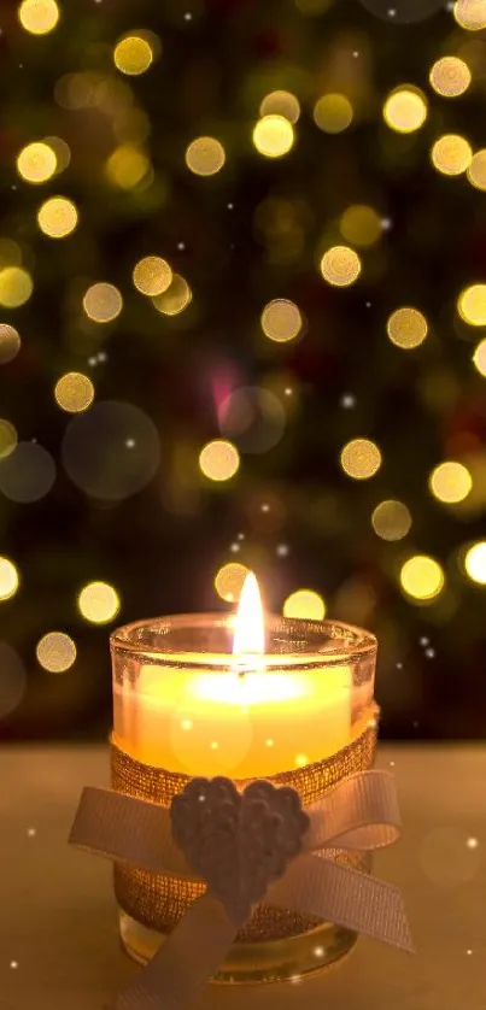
(1) In the real world, how wide is the burlap fabric wrap at (181,893)?
Solution: 2.6 inches.
(2) The glass candle holder at (238,744): how wide?
Solution: 2.7 inches.
(3) Can the hand, opened 3.2 inches, get around the candle at (235,706)? (Y/N)
Solution: Y.
(4) Width across the ribbon tail at (344,899), please.
Solution: 0.6 inches.
(5) teleop here, will the fabric heart ornament at (238,838) fit between the pads at 3 inches open? (Y/N)
Solution: Y.
